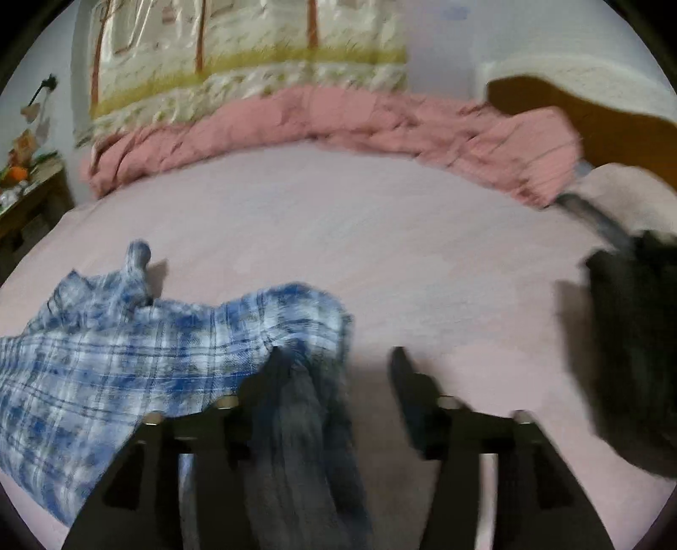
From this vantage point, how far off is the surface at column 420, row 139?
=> 54.1 cm
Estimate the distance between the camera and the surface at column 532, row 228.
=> 29.9 cm
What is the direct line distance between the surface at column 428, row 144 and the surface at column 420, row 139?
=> 2.4 cm
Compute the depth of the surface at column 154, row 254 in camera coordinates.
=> 27.7 cm
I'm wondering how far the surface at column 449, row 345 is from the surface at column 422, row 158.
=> 52.0 cm
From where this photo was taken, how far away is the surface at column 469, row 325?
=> 17.5 cm
